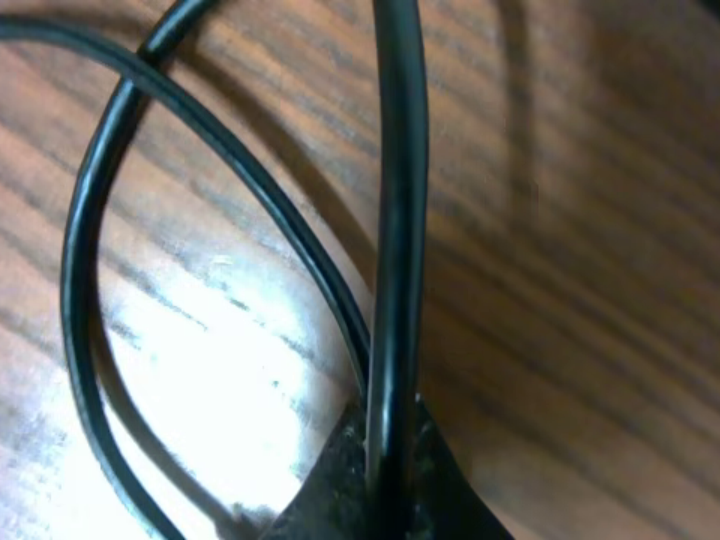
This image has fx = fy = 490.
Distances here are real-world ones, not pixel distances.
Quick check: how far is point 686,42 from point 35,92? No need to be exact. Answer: Somewhere around 5 inches.
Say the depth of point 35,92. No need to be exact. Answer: About 4 inches.
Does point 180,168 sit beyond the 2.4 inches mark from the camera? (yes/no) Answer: Yes
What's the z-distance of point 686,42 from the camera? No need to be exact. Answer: Somewhere near 3 inches.
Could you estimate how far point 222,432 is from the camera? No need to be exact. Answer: The depth is 4 inches.
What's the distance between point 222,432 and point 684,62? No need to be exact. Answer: The distance is about 4 inches.
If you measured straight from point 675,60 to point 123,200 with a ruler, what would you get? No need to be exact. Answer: approx 4 inches
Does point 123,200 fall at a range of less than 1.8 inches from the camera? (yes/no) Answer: No
